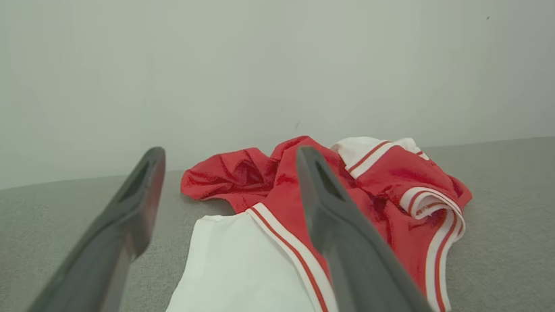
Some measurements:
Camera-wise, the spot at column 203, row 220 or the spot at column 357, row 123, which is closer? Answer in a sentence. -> It looks like the spot at column 203, row 220 is nearer.
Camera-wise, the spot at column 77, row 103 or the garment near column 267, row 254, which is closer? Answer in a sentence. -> It looks like the garment near column 267, row 254 is nearer.
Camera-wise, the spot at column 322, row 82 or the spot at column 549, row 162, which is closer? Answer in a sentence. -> It looks like the spot at column 549, row 162 is nearer.
